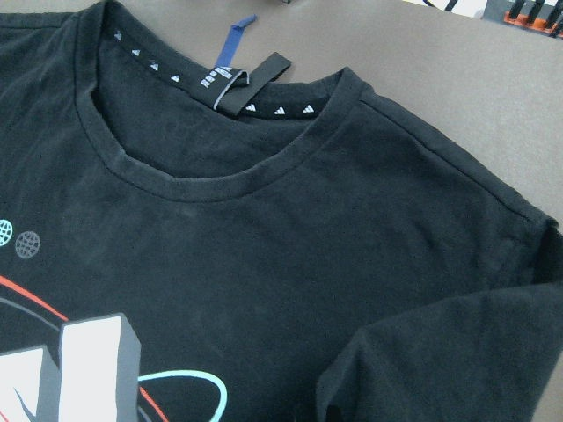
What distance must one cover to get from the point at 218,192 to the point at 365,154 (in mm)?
95

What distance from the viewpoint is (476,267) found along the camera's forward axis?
225mm

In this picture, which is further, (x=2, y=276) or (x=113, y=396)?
(x=2, y=276)

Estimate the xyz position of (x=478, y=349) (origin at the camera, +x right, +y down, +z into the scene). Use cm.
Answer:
(9.8, 7.0, 20.3)

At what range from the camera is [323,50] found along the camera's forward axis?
0.919ft

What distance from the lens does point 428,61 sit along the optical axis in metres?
0.27

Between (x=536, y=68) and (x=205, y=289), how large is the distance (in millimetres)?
252

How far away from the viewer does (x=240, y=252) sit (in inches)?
9.70

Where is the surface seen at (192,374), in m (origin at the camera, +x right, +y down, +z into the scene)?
(-0.051, 0.094, 0.231)

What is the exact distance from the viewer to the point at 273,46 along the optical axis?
0.28 meters

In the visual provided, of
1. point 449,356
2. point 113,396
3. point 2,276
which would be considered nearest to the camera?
point 449,356

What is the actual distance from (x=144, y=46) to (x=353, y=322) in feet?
0.78

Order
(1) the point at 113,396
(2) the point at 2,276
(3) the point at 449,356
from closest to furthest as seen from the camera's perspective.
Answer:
1. (3) the point at 449,356
2. (1) the point at 113,396
3. (2) the point at 2,276

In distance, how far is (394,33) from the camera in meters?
0.28

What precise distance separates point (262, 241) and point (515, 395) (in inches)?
6.01

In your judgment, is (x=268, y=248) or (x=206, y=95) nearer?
(x=268, y=248)

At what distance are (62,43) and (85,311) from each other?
0.19 metres

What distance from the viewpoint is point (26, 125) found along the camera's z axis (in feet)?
0.94

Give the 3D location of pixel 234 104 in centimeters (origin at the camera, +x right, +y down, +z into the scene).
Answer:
(-3.2, -6.9, 26.8)

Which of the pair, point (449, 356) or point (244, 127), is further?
point (244, 127)

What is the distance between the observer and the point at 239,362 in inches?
8.92

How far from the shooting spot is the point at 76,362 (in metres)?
0.24

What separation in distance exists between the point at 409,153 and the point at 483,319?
0.335 feet
